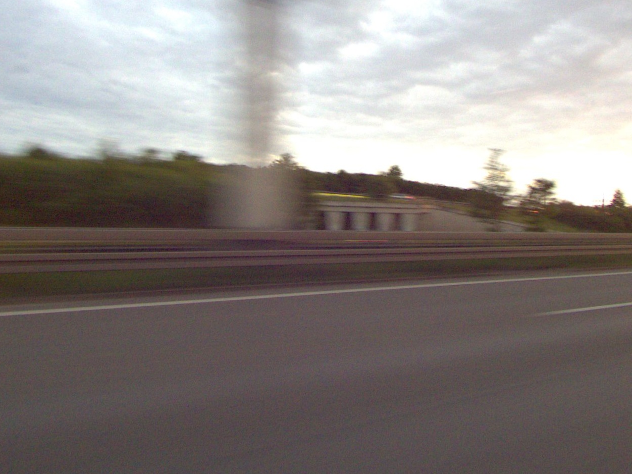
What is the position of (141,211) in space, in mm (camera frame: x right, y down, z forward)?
(-13105, -1884, 37374)

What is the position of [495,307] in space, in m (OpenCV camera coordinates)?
(3.24, 1.21, 8.98)

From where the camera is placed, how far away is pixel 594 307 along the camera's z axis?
360 inches

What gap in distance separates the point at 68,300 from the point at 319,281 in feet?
16.6

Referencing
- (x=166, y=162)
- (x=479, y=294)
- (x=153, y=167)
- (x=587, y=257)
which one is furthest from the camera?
(x=166, y=162)

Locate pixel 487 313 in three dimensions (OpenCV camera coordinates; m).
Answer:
(2.83, 1.22, 8.24)

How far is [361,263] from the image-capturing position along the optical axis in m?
12.5

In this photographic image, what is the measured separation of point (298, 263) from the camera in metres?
11.1

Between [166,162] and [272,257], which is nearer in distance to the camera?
[272,257]

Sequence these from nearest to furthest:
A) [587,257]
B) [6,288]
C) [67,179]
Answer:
1. [6,288]
2. [587,257]
3. [67,179]

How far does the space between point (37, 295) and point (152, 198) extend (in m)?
30.6

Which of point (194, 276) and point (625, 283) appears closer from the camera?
point (194, 276)

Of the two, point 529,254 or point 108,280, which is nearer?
point 108,280

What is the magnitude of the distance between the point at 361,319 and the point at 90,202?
126 feet

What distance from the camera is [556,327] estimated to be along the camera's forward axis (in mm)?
7349

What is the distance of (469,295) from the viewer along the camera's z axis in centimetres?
1029

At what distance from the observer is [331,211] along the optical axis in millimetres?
61637

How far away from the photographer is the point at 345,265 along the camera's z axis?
39.9 feet

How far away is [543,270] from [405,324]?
1128cm

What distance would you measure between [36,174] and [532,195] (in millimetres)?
51039

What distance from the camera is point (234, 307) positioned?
8430 mm

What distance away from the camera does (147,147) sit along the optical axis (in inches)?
1941

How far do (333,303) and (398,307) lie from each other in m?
1.16
